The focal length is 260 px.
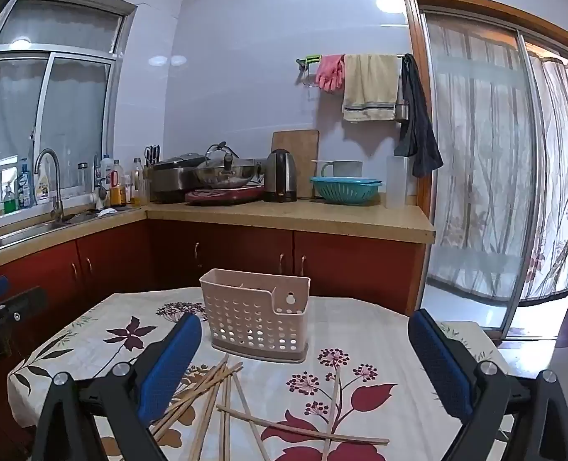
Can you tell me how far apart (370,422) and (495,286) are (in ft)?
4.57

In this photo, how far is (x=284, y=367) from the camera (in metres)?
0.40

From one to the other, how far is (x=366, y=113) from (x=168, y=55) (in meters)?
1.63

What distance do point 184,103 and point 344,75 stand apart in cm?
112.6

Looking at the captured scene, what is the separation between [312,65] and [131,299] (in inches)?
50.87

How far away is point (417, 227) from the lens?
2.008 feet

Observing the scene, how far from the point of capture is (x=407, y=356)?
0.39 meters

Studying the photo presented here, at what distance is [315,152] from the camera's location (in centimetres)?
120.2

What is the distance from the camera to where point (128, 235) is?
0.96 meters

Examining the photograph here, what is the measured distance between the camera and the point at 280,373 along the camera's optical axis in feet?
1.25

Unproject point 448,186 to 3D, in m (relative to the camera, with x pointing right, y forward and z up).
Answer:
(0.884, 1.159, 0.254)

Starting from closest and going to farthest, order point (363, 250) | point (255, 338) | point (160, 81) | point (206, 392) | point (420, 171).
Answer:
point (206, 392)
point (255, 338)
point (363, 250)
point (420, 171)
point (160, 81)

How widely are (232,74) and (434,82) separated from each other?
3.826 feet

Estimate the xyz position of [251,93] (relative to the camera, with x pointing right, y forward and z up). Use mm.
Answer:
(-198, 1319, 794)

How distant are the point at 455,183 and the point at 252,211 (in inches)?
42.62

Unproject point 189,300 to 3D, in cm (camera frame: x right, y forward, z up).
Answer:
(-25.9, 63.7, -18.5)

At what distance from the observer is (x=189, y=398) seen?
12.22 inches

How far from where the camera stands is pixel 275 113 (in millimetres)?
1284

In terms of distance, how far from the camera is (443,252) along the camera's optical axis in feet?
4.04

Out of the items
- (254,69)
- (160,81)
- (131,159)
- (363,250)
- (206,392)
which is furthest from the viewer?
(160,81)

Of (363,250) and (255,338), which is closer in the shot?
(255,338)

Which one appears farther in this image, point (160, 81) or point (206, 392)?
point (160, 81)

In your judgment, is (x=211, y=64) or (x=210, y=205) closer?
(x=210, y=205)
